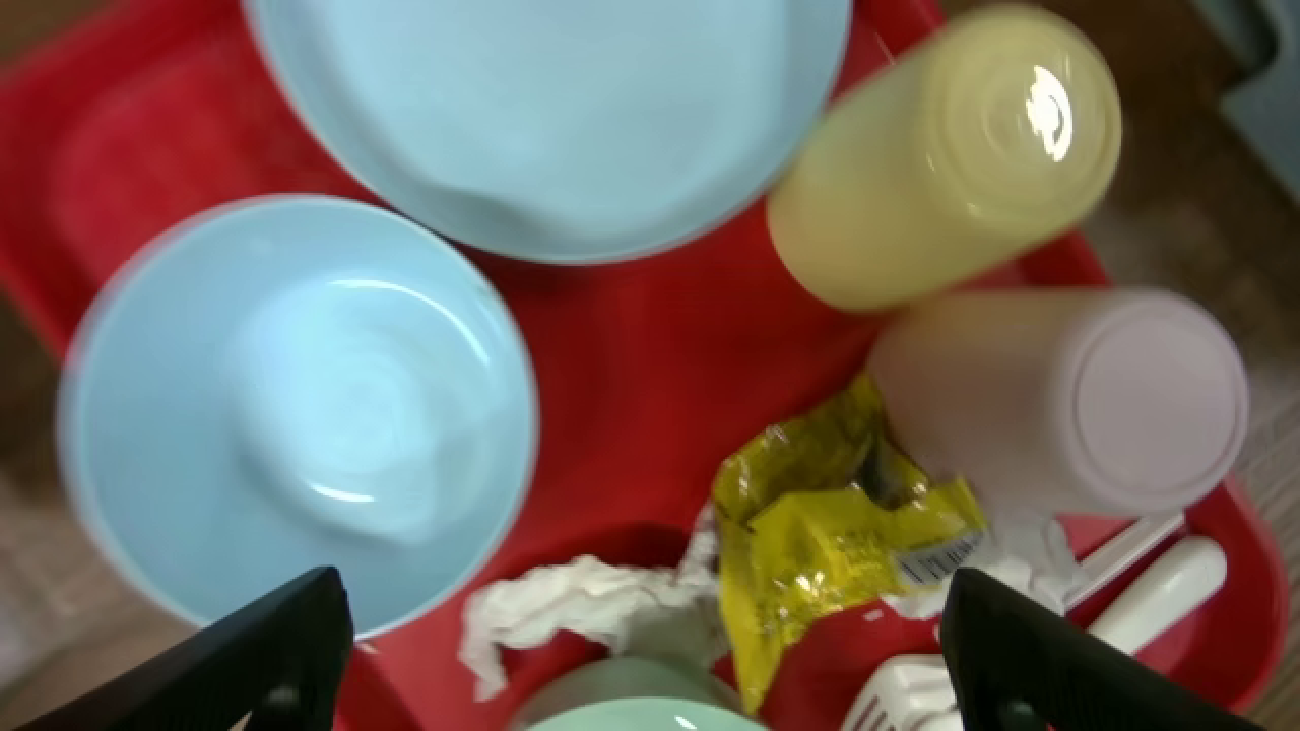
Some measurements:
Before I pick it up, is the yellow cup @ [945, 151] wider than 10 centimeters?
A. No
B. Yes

A

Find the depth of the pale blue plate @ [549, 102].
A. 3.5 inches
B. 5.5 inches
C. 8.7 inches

C

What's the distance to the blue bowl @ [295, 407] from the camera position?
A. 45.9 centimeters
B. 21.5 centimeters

B

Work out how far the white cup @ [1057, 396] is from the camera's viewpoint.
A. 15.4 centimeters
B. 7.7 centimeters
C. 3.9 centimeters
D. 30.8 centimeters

A

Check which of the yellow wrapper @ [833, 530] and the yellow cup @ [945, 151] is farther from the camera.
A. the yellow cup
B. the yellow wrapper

B

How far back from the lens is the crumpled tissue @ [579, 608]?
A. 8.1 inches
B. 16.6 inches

A

